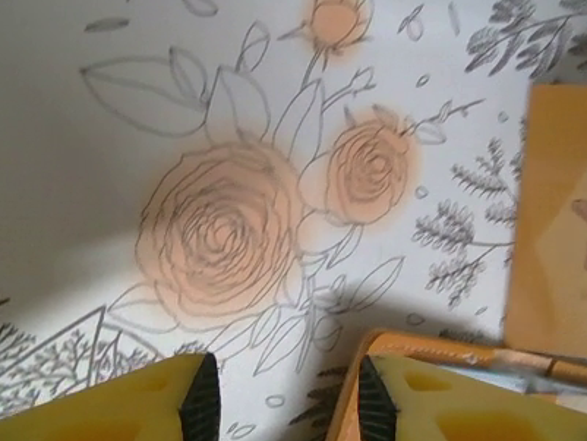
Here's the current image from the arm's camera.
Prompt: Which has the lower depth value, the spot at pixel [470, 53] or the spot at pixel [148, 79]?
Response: spot at pixel [148, 79]

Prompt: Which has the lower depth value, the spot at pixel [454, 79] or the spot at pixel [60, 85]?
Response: spot at pixel [60, 85]

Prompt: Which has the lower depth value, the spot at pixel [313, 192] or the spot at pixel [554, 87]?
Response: spot at pixel [313, 192]

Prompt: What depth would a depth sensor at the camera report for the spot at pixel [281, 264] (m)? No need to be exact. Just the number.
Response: 0.13

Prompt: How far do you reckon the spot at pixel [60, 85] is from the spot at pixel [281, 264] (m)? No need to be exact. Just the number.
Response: 0.06

